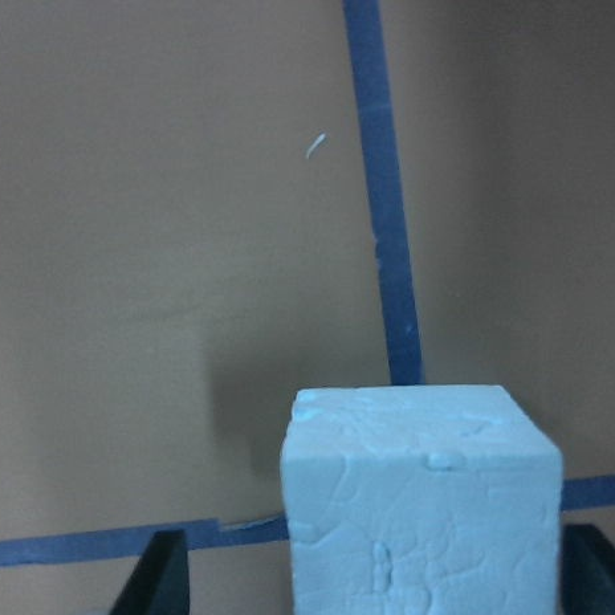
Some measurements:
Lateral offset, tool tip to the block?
Right: 0.009m

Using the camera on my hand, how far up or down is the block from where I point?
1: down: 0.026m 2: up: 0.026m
2

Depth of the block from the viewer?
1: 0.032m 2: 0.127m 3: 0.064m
2

